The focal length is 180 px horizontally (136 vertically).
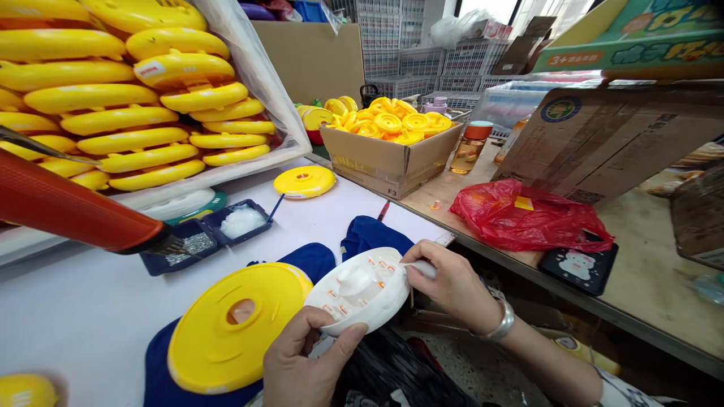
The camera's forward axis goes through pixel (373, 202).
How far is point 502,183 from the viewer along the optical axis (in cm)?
37.9

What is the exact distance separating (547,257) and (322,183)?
0.550 metres

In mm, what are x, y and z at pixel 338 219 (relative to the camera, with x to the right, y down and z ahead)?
(-88, 58, 452)

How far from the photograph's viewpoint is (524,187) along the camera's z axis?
18.27 inches

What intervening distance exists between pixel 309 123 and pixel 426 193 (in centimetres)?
65.0

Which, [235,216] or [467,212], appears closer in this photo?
[467,212]

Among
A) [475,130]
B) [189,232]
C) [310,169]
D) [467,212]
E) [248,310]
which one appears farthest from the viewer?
[310,169]

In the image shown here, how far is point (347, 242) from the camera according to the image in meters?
0.375

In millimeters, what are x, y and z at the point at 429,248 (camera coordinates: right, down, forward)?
(64, 69, 201)

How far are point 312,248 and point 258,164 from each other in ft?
1.142

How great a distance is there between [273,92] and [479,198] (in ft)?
2.037

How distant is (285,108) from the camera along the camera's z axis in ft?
1.625

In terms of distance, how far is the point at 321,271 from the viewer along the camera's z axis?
12.95 inches

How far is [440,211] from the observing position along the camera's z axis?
0.450 m

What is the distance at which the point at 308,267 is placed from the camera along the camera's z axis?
33.8cm

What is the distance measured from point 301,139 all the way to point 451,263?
59.3 centimetres

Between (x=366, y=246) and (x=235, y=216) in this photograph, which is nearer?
(x=366, y=246)

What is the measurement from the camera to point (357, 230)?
37.9 cm

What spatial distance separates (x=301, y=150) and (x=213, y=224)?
35.4 centimetres

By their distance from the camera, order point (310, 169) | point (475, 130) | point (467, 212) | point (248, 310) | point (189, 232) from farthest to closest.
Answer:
point (310, 169) → point (475, 130) → point (189, 232) → point (467, 212) → point (248, 310)

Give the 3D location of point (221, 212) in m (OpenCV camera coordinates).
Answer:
(-0.362, 0.032, 0.425)

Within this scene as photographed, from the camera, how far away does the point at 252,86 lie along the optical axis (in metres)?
0.448

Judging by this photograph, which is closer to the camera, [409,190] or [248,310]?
[248,310]
